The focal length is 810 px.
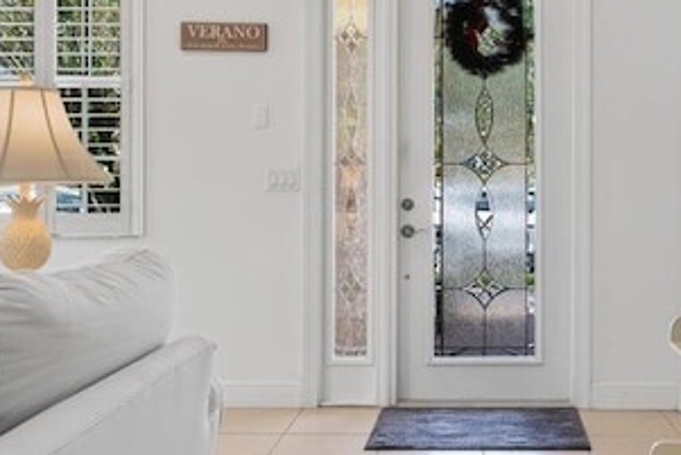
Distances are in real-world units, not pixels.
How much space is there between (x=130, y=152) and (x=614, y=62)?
231 cm

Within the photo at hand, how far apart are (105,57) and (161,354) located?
2.60m

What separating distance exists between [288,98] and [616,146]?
155 cm

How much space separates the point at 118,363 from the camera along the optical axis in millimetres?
1623

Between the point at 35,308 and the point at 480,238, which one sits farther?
the point at 480,238

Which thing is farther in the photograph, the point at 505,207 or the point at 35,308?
the point at 505,207

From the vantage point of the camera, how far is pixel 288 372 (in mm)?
3967

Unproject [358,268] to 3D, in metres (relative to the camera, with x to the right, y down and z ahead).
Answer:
(0.10, 0.19, 3.93)

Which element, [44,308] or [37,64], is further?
[37,64]

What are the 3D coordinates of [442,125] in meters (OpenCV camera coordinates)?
(0.49, -0.48, 3.81)

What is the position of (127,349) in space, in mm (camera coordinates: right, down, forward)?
(-388, 226, 1649)

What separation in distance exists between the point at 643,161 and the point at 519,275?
795mm

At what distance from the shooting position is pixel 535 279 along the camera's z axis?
12.5ft

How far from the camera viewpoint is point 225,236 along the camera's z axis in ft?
13.0

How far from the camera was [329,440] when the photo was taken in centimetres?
350

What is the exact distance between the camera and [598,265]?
12.1 feet

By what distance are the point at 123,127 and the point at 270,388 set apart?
1399 mm

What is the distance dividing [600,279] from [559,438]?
0.77 metres

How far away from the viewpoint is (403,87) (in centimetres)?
381

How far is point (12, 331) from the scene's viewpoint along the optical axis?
4.49ft

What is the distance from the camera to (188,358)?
5.81 feet
